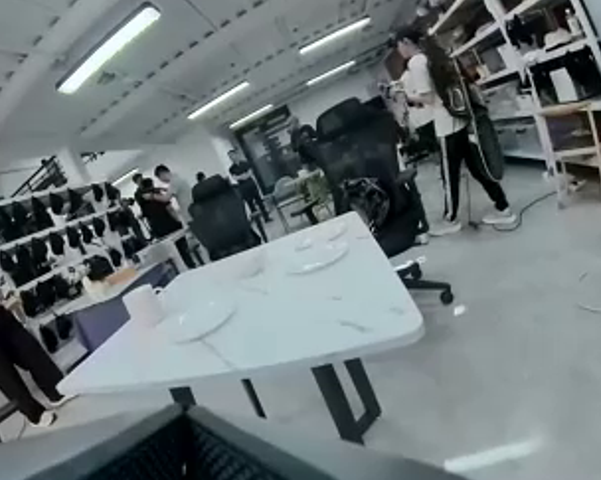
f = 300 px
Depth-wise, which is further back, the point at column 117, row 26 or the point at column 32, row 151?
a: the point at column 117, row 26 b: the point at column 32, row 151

b: the point at column 32, row 151

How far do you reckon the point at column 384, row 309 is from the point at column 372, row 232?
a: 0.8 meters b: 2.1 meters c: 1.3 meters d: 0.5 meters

c: 1.3 meters

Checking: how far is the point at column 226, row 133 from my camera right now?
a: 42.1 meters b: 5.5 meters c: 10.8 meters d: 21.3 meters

b: 5.5 meters

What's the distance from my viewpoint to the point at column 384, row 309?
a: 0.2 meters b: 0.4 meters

b: 0.4 meters

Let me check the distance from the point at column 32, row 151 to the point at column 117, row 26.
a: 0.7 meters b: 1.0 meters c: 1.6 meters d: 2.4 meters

d: 2.4 meters

